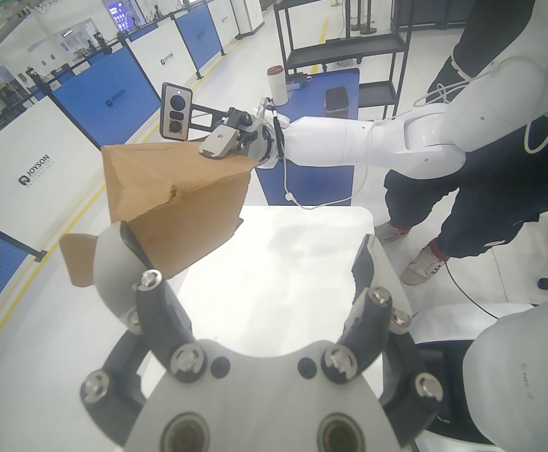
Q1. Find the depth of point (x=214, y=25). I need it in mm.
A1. The camera is 4266 mm from point (x=214, y=25).

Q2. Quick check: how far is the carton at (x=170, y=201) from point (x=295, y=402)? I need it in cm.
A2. approx 11.8 cm

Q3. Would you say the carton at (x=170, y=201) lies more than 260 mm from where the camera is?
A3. no

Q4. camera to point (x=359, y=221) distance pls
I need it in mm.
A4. 656 mm, roughly.

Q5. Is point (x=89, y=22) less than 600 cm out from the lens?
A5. yes

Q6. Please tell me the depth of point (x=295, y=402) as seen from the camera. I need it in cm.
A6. Looks like 5.1 cm.

